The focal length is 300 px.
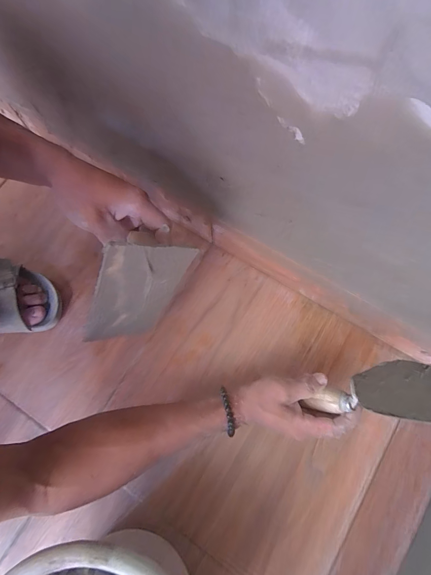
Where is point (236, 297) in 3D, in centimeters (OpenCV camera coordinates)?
(3.4, 1.6, 49.0)

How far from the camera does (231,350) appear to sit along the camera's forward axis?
18.16 inches

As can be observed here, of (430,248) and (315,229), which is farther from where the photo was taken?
(315,229)

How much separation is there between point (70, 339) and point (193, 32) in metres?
0.438

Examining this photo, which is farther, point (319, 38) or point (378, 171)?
point (378, 171)

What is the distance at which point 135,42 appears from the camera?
0.229 m

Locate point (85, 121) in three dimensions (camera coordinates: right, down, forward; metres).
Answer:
(-0.167, -0.213, 0.384)

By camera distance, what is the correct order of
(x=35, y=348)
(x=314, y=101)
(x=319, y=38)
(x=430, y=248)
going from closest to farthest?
(x=319, y=38), (x=314, y=101), (x=430, y=248), (x=35, y=348)

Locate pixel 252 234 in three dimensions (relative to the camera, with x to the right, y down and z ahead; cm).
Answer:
(4.9, -7.0, 39.7)

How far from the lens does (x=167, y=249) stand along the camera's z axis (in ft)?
0.935

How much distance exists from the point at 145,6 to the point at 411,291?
0.334 metres

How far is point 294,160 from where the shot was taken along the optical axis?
24.3 centimetres

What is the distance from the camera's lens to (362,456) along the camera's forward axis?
0.412 metres

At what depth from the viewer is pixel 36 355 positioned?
18.68 inches

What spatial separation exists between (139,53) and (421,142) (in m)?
0.215

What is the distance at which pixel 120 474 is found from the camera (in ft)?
1.037

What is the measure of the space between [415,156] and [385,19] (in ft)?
0.253

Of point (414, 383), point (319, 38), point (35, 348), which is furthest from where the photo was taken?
point (35, 348)

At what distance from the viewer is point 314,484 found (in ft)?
1.373

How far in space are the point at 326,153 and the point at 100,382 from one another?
0.433 meters

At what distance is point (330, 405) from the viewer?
349 millimetres

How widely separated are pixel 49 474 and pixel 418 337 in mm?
448

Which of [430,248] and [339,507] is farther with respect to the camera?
[339,507]
